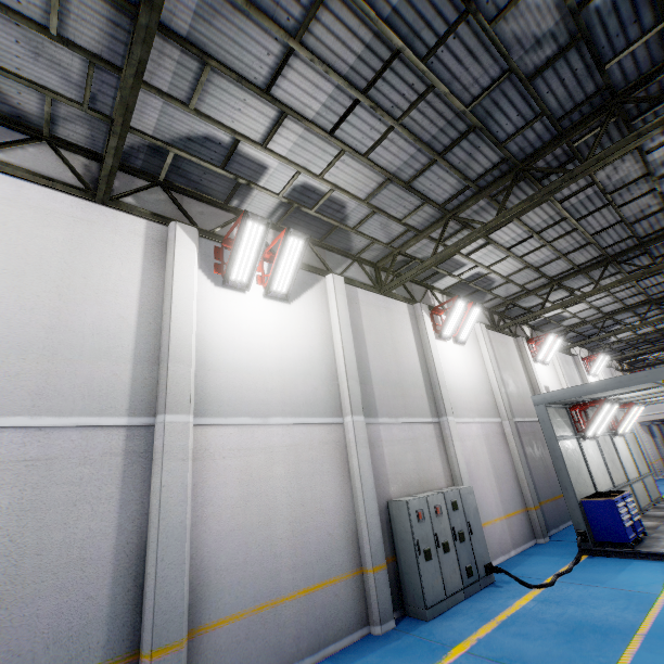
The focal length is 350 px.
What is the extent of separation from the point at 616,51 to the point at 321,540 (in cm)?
1038

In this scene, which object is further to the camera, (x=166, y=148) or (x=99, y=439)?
(x=166, y=148)

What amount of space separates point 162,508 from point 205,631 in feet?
6.32

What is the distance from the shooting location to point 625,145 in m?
6.64

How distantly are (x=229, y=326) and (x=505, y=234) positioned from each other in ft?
29.1

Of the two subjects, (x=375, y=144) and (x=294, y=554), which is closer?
(x=294, y=554)

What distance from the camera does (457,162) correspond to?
26.3 ft

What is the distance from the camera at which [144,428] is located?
217 inches

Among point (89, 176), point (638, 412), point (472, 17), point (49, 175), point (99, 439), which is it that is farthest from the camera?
point (638, 412)

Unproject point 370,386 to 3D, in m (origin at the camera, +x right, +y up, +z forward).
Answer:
(1.02, -1.46, 9.20)

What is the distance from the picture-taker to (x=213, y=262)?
7499 mm

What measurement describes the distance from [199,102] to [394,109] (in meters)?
3.55

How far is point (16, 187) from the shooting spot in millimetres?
5630

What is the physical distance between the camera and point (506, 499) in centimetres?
1133

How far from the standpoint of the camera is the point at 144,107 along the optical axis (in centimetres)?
606

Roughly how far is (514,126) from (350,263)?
5.10 m

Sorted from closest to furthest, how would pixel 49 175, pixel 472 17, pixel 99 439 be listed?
pixel 99 439 → pixel 472 17 → pixel 49 175

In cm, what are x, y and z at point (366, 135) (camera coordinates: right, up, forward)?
(69, 398, 708)

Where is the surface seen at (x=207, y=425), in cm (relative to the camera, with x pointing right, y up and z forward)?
(-222, -168, 615)

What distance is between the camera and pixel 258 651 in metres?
5.37

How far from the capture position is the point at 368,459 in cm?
793

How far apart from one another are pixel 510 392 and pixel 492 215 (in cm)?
790

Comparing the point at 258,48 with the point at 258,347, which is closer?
the point at 258,48
